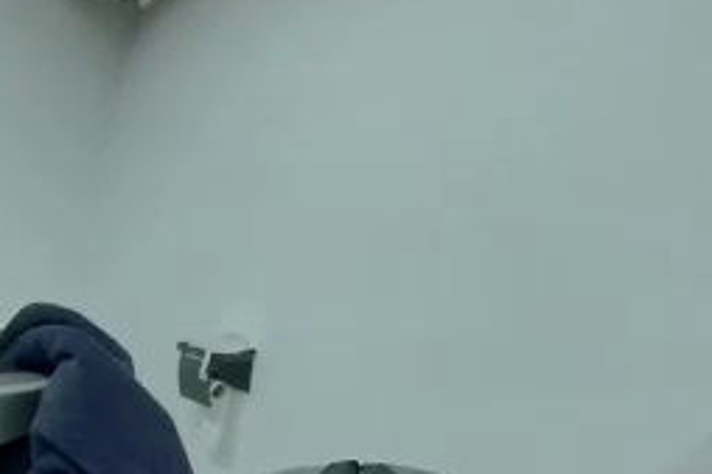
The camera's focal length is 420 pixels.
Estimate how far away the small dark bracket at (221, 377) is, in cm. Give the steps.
Real span: about 16.5 cm
Endpoints: (179, 372), (249, 381)
Apparent span = sqrt((249 - 179)^2 + (381 - 372)^2) = 71 px
Distance = focal length * real span / apparent span = 420 * 16.5 / 71 = 97.6 cm
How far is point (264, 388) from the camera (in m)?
0.925
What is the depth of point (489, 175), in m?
0.740
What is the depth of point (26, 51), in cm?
139.0
